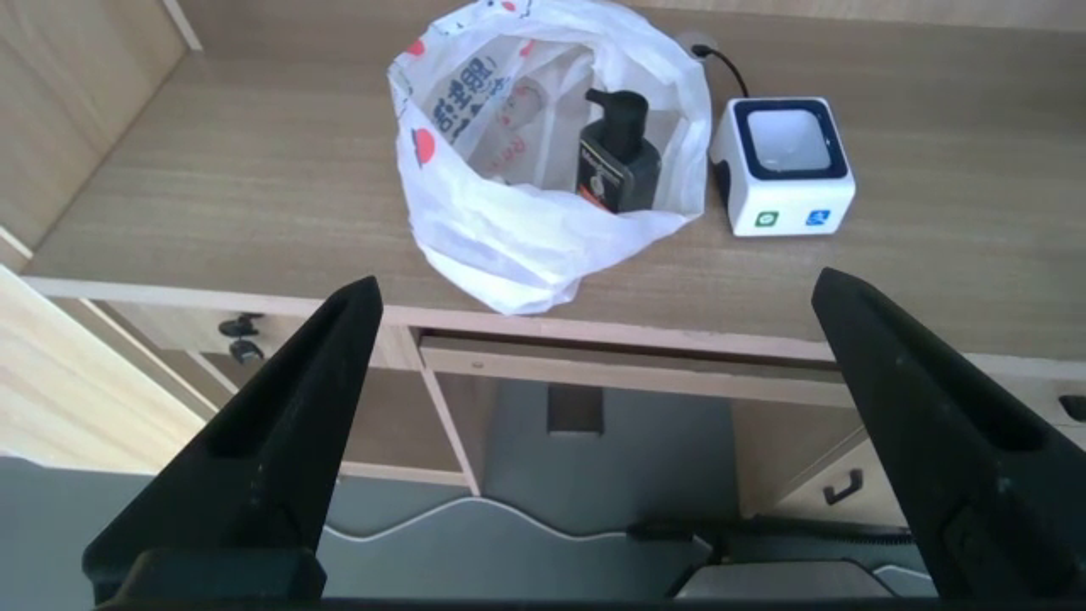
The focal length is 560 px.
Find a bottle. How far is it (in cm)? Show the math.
Position in the image: (620, 155)
Edge pixels: (614, 213), (625, 93)
Size in the image = √((625 − 614)² + (213 − 93)²) = 121 px
Real size ≈ 8.8 cm
Distance from the camera = focal length × real size ÷ size in the image = 560 × 8.8 ÷ 121 = 40.7 cm
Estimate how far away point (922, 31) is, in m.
0.682
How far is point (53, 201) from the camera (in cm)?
48.8
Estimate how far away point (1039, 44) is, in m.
0.674
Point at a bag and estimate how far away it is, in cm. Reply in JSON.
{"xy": [492, 78], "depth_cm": 55.0}
